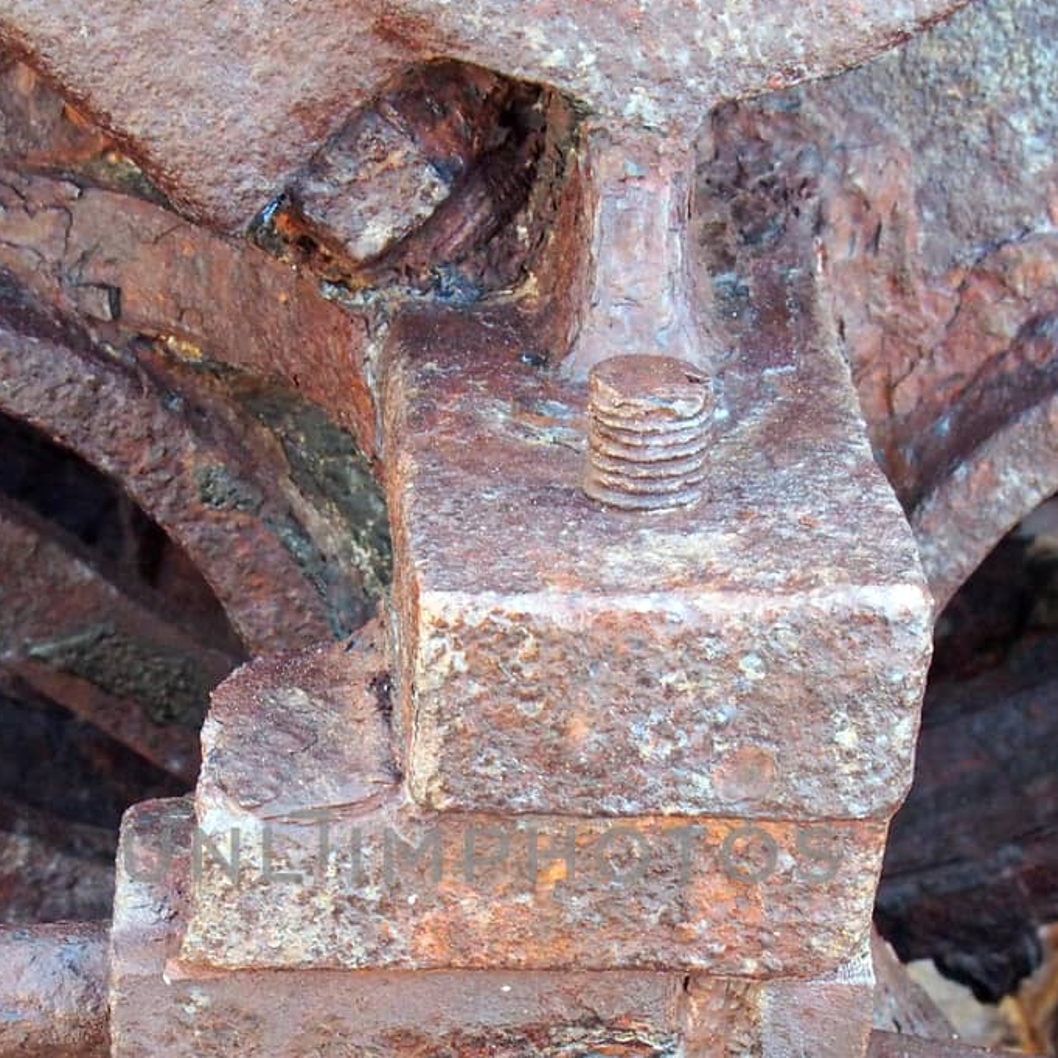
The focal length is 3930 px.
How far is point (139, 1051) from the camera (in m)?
0.91
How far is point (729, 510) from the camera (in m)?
0.90
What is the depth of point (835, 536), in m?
0.88
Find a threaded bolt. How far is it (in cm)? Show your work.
Location: (648, 432)
Edges: (643, 510), (653, 356)
Size in pixels = sqrt((653 - 643)^2 + (510 - 356)^2) = 154 px
Physical size: about 3.5 cm
Distance = focal length * physical size / size in pixels = 3930 * 3.5 / 154 = 89.3 cm
